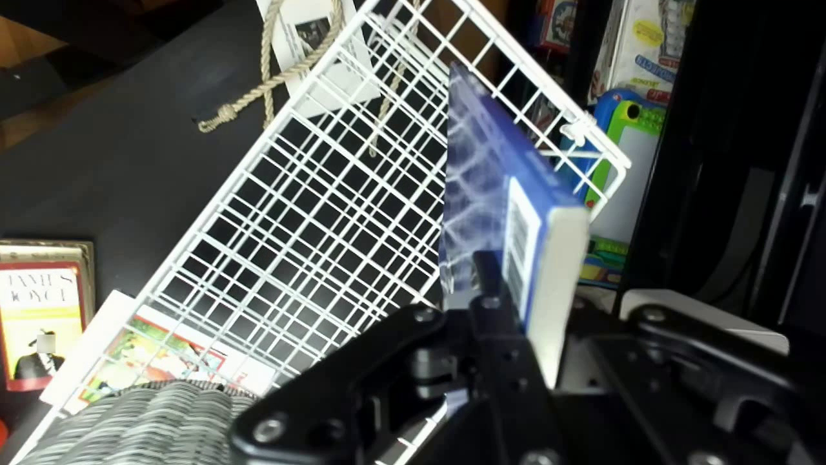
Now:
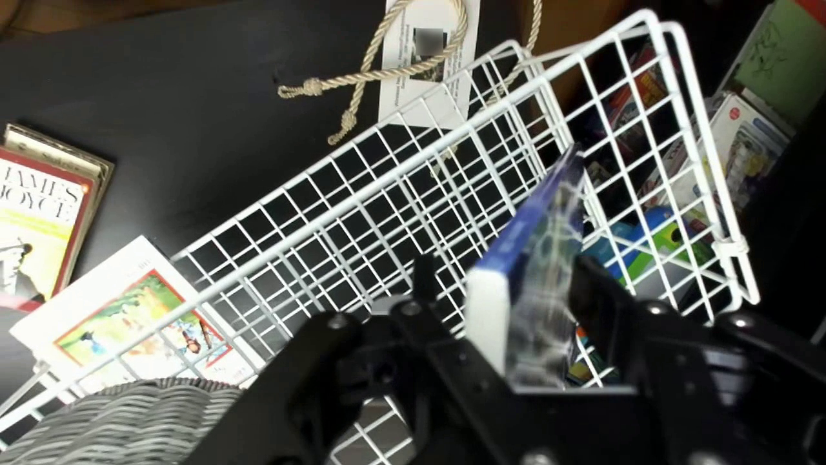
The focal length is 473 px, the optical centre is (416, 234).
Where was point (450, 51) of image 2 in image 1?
[336, 31]
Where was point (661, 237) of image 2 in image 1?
[617, 119]
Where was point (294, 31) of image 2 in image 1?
[192, 70]
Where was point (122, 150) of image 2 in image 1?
[94, 228]
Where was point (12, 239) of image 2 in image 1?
[37, 332]
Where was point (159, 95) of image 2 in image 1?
[104, 171]
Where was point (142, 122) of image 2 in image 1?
[100, 198]
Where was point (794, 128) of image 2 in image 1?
out of view
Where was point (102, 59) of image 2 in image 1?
[46, 159]
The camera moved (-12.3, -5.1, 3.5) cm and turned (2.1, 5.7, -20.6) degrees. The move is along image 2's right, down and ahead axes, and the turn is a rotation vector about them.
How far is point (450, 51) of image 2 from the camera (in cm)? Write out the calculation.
Same point in image 1: (336, 31)
Lens distortion: small
With the camera's turn undone = (336, 31) rotated by (-2.1, -5.7, 20.6) degrees = (363, 25)
Disparity in x = 363 − 450 = -87 px
Pixels from centre = 363 − 416 = -53 px
Depth = (focal length × move right − pixels from centre × move ahead) / disparity = (473 × (-12.3) − (-53) × 3.5) / (-87) = (-5817.9 − (-185.5)) / (-87) = -5632.4 / (-87) = 64.7 cm
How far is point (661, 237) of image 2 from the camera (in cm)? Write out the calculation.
Same point in image 1: (617, 119)
Lens distortion: small
With the camera's turn undone = (617, 119) rotated by (-2.1, -5.7, 20.6) degrees = (586, 207)
Disparity in x = 586 − 661 = -75 px
Pixels from centre = 586 − 416 = 170 px
Depth = (focal length × move right − pixels from centre × move ahead) / disparity = (473 × (-12.3) − 170 × 3.5) / (-75) = (-5817.9 − 595) / (-75) = -6412.9 / (-75) = 85.5 cm
